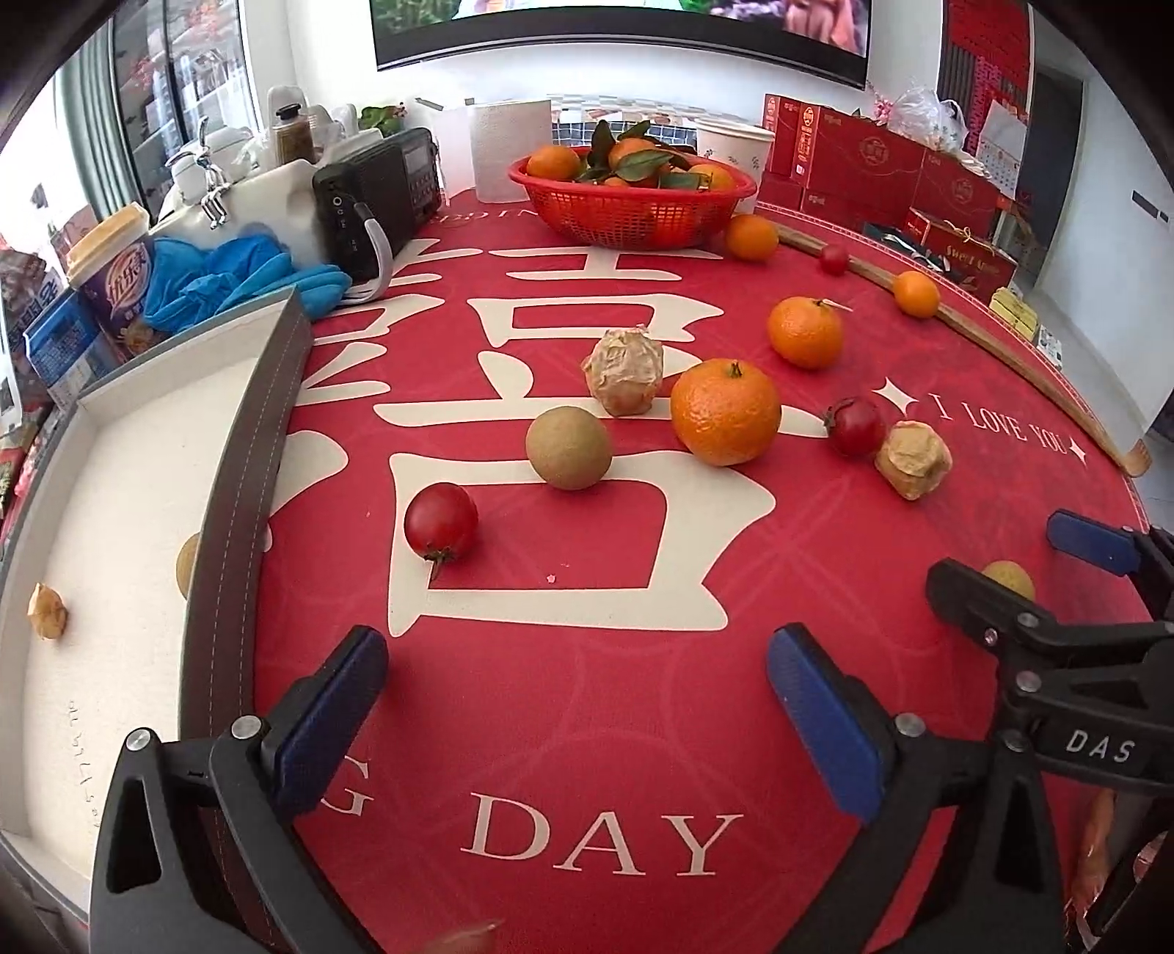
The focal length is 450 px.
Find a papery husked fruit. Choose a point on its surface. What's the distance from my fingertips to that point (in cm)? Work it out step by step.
Where the fingertips would meet: at (575, 619), depth ≈ 13.1 cm
Papery husked fruit: at (623, 370), depth ≈ 14.4 cm
Ahead = object depth − fingertip depth = 14.4 − 13.1 = 1.3 cm
Right of the fingertips ≈ 1.6 cm
Down from the fingertips ≈ -7.8 cm
Straight-line distance = √(ahead² + right² + down²) = √(1.3² + 1.6² + (-7.8)²) = 8.1 cm
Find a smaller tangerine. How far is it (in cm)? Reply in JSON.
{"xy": [806, 331], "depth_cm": 16.2}
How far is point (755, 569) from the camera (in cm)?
12.5
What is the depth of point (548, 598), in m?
0.12
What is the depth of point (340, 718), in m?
0.08
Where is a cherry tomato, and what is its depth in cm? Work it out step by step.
Position in the image: (441, 522)
Edges: (440, 482), (440, 563)
Size in the image = 563 − 482 = 81 px
Actual size ≈ 2.2 cm
Depth = focal length × actual size / size in the image = 450 × 2.2 / 81 = 12.2 cm
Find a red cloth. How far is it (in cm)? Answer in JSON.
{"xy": [587, 734], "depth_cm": 10.0}
